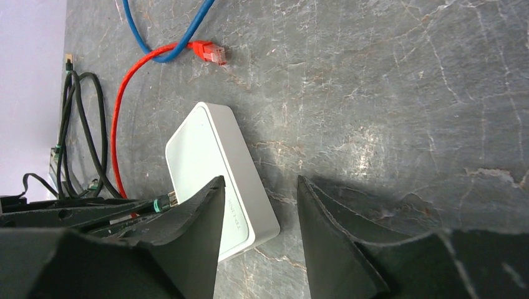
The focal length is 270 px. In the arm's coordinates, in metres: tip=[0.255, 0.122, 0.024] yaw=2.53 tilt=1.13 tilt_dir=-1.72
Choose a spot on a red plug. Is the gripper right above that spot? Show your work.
Red plug: pixel (208, 51)
Going straight down, the gripper lands at: (284, 179)
Error right in the image: about -0.060 m
Error up in the image: about 0.095 m
Image right, in the arm's axes = (cos(yaw), sin(yaw)) = (cos(2.53), sin(2.53)) = (-0.819, 0.574)
Image up, in the arm's axes = (-sin(yaw), cos(yaw)) = (-0.574, -0.819)
Move = error right * image right + error up * image up = -0.060 * (-0.819, 0.574) + 0.095 * (-0.574, -0.819) = (-0.005, -0.112) m
New position = tip + move = (0.255, 0.122) + (-0.005, -0.112) = (0.250, 0.010) m
Distance to move = sqrt((-0.005)^2 + (-0.112)^2) = 0.112 m
Lined up (within 0.02 m)? 0.112 >= 0.02, so no
